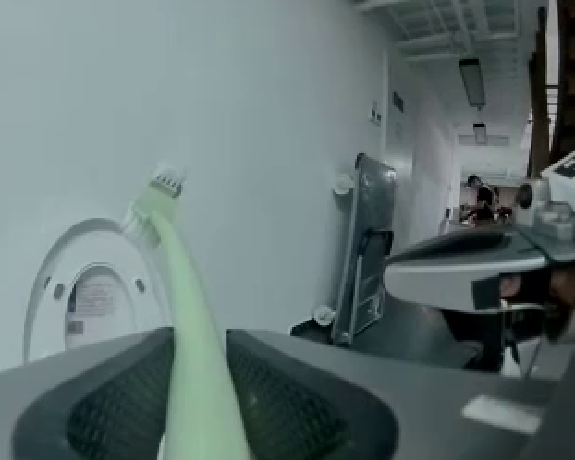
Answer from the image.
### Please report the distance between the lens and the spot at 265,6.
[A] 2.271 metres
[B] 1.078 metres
B

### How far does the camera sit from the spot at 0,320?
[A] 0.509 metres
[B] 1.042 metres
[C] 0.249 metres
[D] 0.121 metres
A

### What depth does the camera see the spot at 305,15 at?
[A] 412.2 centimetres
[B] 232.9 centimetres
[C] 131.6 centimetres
C

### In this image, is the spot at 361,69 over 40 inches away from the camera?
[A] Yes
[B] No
A

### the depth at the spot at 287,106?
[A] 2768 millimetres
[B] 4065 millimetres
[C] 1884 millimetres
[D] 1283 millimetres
D

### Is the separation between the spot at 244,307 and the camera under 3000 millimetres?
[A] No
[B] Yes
B

